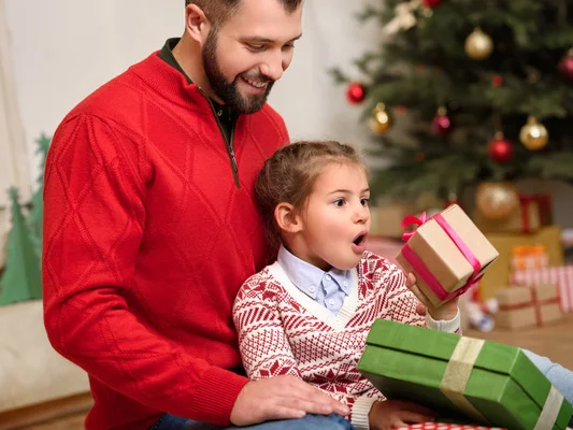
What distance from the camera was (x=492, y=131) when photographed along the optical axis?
13.2ft

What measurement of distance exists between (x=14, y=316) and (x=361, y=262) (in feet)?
5.25

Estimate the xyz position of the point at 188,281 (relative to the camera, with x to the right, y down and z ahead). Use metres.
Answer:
(-0.17, 0.12, 1.51)

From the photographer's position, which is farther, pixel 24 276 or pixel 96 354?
pixel 24 276

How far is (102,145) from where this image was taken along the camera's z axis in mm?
1396

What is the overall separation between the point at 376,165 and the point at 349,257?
123 inches

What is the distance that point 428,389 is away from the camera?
1.32 m

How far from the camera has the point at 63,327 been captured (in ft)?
4.41

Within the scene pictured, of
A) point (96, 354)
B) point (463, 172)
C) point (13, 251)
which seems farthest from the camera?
point (463, 172)

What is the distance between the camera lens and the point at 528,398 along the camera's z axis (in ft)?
4.25

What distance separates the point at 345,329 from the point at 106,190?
0.51 m

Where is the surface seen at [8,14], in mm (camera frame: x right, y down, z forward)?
(-1022, -736, 3091)

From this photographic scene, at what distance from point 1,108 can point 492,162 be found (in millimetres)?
2118

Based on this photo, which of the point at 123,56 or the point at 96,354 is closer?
the point at 96,354

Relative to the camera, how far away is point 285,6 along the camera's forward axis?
1.50 meters

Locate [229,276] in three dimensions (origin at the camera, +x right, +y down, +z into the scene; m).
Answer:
(-0.11, 0.11, 1.57)

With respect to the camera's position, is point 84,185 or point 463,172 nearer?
point 84,185

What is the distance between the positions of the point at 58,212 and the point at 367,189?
59 cm

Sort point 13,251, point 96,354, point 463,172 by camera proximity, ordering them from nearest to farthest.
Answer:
point 96,354 < point 13,251 < point 463,172

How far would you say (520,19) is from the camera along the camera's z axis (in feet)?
11.8

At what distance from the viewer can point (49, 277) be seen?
1.36 meters

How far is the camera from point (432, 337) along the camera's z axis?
1.33 meters

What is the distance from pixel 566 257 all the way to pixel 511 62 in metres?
0.97
